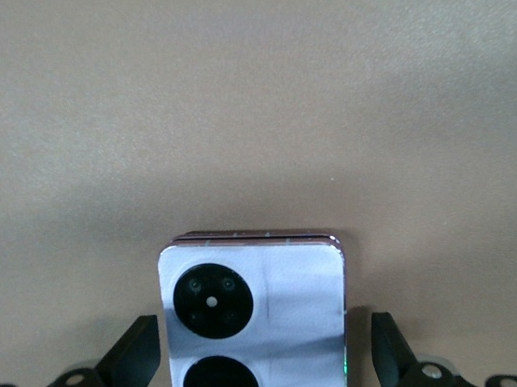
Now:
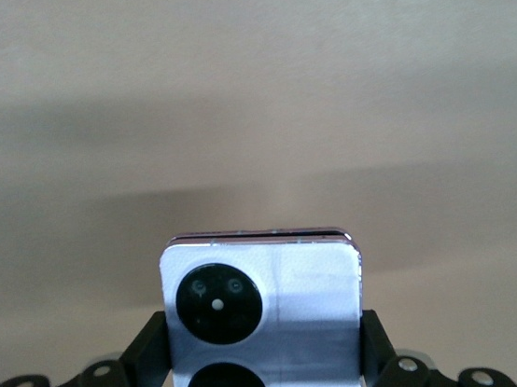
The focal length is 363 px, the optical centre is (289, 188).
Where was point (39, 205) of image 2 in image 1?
[311, 192]
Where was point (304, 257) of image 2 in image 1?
moved
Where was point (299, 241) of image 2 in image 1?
moved
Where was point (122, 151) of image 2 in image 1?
[442, 64]
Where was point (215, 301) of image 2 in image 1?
moved
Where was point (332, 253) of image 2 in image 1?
moved
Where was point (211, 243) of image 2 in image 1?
moved
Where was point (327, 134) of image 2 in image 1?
out of view
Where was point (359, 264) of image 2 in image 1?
moved
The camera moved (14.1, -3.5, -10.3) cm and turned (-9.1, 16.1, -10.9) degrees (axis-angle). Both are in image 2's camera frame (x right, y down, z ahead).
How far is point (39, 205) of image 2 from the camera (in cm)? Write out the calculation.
Match in image 1: (311, 192)
Lens distortion: small
Corrected for the turn = (311, 192) rotated by (9.1, -16.1, 10.9) degrees = (212, 128)
Shift in x = 212 − 39 = 173 px
Pixels from centre = 212 − 289 = -77 px
Depth = (focal length × move right − pixels from centre × move ahead) / shift = (363 × 14.1 − (-77) × (-10.3)) / 173 = (5118.3 − 793.1) / 173 = 4325.2 / 173 = 25.0 cm
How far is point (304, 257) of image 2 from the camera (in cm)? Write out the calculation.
Match in image 1: it moved, so can't triangulate
Depth by eye ≈ 12.3 cm
